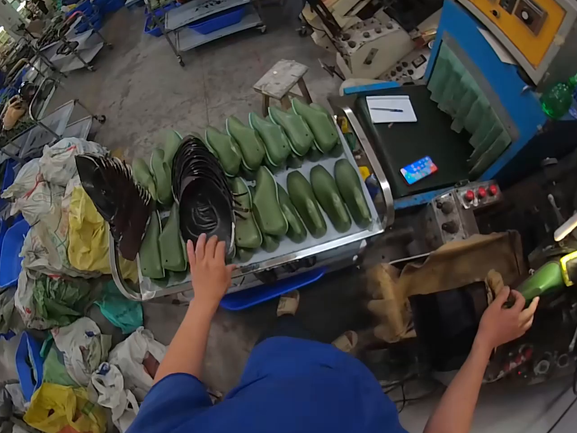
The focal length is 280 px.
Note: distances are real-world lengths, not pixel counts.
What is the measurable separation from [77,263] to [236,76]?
1.909 m

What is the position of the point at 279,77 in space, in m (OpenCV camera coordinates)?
(-0.048, -0.865, 1.572)

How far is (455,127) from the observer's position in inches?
38.81

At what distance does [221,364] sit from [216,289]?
1.137 meters

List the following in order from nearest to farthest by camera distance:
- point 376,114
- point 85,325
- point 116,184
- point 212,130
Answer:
point 116,184, point 212,130, point 376,114, point 85,325

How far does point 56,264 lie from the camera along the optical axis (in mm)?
1258

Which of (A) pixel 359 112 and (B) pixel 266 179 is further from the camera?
(A) pixel 359 112

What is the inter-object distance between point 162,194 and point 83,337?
138.1 centimetres

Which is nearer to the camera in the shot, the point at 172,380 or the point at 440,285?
the point at 172,380

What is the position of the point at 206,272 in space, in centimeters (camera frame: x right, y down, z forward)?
(-18.5, 12.8, 60.4)

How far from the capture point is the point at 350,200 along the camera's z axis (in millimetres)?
858

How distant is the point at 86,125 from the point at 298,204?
2.600 m

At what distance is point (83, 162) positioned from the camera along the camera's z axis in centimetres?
72.8

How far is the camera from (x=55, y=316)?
1303 mm

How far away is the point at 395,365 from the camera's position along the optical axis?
4.630 feet

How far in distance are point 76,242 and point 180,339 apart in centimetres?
125.9

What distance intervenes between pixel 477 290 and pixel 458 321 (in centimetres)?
9.8

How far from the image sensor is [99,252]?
4.265 feet

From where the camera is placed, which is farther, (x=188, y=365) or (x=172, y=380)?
(x=188, y=365)

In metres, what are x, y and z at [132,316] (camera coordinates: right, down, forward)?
(-1.008, 0.649, 1.507)

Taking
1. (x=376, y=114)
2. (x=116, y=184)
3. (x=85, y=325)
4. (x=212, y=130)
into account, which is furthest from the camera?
(x=85, y=325)

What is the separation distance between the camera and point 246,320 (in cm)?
151.4

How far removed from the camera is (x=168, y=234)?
32.81 inches
